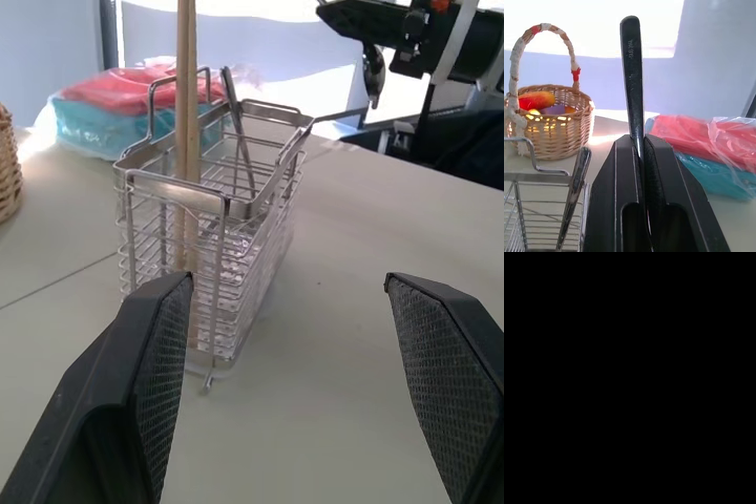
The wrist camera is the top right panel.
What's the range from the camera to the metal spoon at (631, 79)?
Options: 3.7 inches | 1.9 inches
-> 3.7 inches
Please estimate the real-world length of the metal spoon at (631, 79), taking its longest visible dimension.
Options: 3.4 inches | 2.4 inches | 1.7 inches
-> 2.4 inches
